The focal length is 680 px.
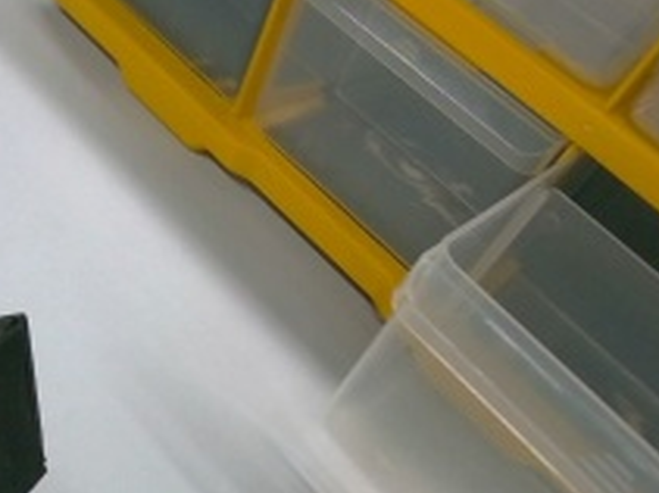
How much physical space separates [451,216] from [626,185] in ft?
0.202

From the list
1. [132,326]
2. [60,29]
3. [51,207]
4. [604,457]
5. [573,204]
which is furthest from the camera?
[60,29]

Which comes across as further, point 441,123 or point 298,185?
point 298,185

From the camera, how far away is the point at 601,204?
0.220 metres

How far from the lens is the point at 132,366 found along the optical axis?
8.65 inches

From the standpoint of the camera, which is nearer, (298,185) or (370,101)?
(370,101)

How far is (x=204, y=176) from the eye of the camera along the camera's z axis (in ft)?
0.987

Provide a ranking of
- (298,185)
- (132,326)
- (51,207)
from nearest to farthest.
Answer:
1. (132,326)
2. (51,207)
3. (298,185)

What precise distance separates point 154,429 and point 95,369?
28 mm

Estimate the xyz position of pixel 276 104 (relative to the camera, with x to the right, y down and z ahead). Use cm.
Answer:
(-2.2, -5.9, 28.6)

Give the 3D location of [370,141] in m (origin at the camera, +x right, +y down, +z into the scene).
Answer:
(0.015, -0.040, 0.266)

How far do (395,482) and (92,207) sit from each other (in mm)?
153

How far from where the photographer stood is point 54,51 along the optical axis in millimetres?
321

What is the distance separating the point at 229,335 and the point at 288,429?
4.1 cm

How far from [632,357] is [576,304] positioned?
0.078 feet

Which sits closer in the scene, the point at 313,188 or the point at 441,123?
the point at 441,123

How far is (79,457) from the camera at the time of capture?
0.627ft

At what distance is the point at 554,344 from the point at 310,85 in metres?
0.135

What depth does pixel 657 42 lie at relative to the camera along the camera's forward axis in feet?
0.636

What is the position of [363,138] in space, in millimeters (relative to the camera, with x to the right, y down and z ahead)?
(13, -41, 267)

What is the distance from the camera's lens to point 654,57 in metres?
0.195

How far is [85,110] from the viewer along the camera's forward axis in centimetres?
30.0

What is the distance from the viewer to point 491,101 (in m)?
0.221
